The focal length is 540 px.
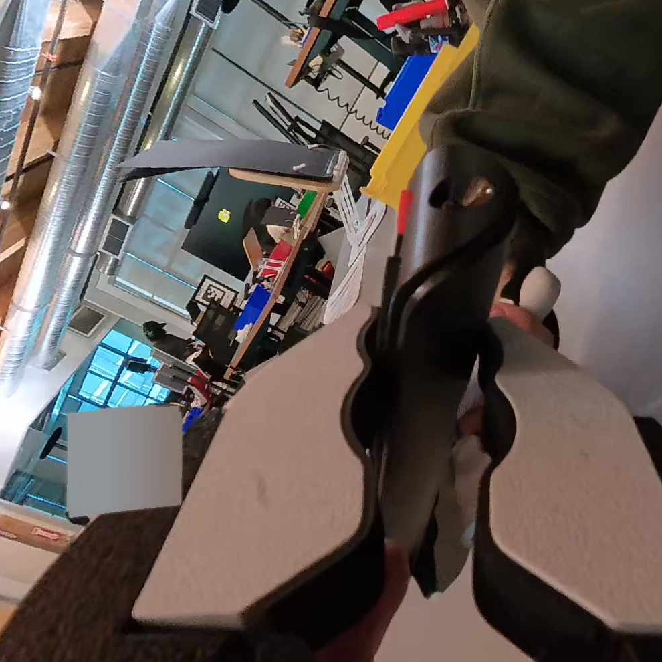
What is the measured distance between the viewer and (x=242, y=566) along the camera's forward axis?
0.228ft

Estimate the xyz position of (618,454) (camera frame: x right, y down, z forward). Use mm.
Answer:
(46, 20, 77)

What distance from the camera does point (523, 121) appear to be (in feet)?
0.940

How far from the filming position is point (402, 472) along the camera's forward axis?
0.120 m

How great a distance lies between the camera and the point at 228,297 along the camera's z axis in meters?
4.854

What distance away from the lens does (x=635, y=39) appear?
264 millimetres

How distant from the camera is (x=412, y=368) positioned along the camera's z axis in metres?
0.102

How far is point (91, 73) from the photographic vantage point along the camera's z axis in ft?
18.450

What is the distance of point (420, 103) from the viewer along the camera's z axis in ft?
2.987

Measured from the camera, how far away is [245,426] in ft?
0.308

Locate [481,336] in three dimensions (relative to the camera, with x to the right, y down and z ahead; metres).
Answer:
(0.031, 0.001, 0.105)
